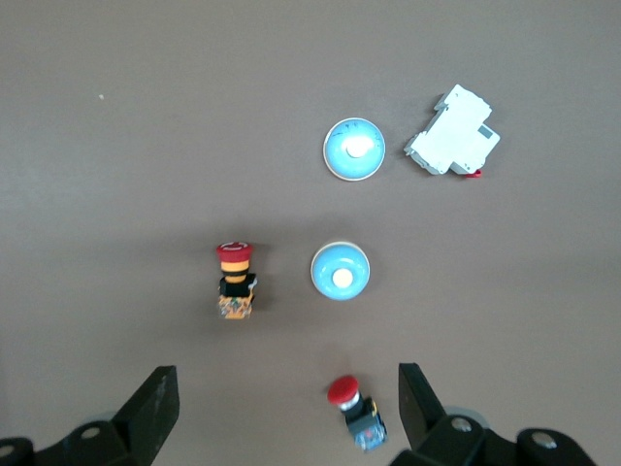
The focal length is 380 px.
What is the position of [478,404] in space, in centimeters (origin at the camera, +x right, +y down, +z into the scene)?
(19.4, 19.8, 43.4)

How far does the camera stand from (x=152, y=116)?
396 mm

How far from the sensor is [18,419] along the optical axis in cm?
44.9

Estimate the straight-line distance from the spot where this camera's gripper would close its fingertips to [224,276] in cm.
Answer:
25.1

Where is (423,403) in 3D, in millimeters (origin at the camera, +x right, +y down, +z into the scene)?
(35, 53, 117)

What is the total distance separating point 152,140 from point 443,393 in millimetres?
433

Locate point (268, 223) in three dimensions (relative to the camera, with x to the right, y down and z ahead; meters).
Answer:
(-0.048, -0.012, 0.410)

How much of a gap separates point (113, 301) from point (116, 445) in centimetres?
37.2

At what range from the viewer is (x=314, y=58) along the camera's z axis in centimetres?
38.5

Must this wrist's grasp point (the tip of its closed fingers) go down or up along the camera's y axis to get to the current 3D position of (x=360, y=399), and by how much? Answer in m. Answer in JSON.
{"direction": "down", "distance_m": 0.122}

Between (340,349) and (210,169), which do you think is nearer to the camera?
(210,169)

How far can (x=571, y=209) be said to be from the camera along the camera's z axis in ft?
1.31

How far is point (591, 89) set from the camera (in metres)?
0.38

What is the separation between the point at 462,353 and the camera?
42.6 centimetres

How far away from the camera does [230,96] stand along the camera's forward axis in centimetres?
39.2

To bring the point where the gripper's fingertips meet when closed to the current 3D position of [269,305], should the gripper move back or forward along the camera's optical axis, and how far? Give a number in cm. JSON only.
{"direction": "forward", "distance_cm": 25.9}

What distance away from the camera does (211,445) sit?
1.473 ft

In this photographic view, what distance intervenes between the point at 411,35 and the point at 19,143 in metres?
0.43

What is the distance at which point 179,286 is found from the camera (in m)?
0.42

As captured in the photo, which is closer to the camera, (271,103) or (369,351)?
(271,103)

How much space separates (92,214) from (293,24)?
29.6cm

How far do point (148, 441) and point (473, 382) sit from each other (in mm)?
405

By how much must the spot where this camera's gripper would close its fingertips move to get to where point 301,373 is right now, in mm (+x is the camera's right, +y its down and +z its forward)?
(-2, 101, 270)

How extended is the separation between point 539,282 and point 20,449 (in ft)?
1.49
